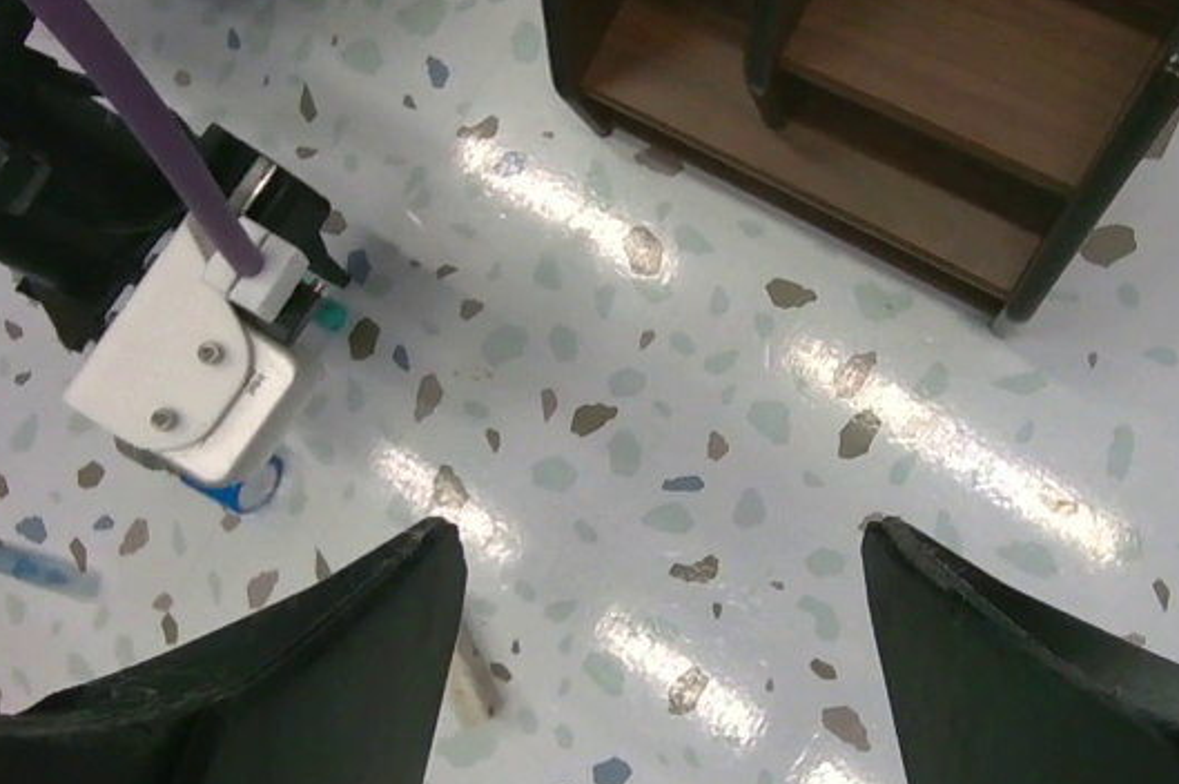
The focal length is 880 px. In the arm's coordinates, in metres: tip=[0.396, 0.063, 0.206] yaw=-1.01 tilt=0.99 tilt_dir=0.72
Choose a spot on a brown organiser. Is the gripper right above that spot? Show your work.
Brown organiser: pixel (941, 70)
Where the gripper would land: (777, 523)
Gap right in the image ≈ 0.058 m
Gap up in the image ≈ 0.129 m
Image right, in the arm's axes = (cos(yaw), sin(yaw)) = (cos(-1.01), sin(-1.01)) = (0.532, -0.847)
Image up, in the arm's axes = (-sin(yaw), cos(yaw)) = (0.847, 0.532)
Move = gap right × image right + gap up × image up = 0.058 × (0.532, -0.847) + 0.129 × (0.847, 0.532) = (0.140, 0.020) m
Goal = tip + move = (0.396, 0.063) + (0.140, 0.020) = (0.536, 0.083) m
Length of the move = √(0.140² + 0.020²) = 0.141 m
Lined up (within 0.02 m)? 0.141 ≥ 0.02, so no
